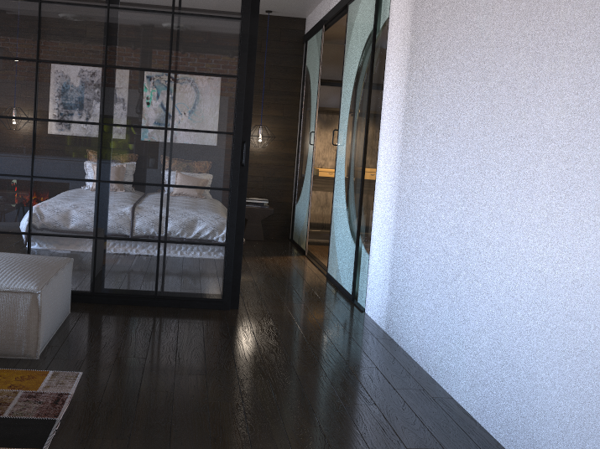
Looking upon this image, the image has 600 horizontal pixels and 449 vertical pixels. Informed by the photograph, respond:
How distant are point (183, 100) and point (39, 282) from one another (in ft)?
5.56

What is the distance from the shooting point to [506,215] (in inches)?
122

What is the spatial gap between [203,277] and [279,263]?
2317 millimetres

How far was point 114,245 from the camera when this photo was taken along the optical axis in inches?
192

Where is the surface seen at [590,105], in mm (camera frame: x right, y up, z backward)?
(955, 392, -2498)

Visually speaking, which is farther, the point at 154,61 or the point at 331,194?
the point at 331,194

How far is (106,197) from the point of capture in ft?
15.9

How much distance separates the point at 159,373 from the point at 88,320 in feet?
3.54

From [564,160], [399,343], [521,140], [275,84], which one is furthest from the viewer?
[275,84]

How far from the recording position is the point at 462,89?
366cm

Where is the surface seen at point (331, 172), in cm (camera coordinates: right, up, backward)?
(36, 61, -882)

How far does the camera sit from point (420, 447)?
2.92 m

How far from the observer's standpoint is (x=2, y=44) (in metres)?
4.64

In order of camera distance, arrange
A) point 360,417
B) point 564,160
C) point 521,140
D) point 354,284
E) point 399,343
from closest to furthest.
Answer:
point 564,160 → point 521,140 → point 360,417 → point 399,343 → point 354,284

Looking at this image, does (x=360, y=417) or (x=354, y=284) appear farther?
(x=354, y=284)

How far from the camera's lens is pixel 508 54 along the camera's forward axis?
3154mm

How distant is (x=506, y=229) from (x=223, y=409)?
1.39m

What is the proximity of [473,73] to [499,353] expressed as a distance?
4.31 feet

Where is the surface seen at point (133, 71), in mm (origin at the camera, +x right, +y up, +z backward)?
(-1082, 997, -4774)

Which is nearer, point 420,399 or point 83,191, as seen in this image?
point 420,399

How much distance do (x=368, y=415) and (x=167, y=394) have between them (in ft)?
2.88

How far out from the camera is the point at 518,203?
9.81ft

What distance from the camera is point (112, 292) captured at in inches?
193
